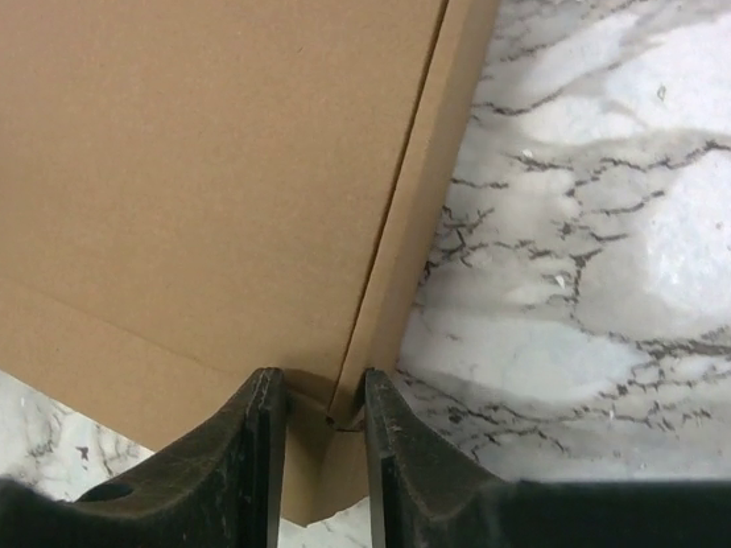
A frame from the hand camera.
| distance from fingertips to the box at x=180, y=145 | 3 in |
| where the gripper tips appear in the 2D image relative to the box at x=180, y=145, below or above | below |
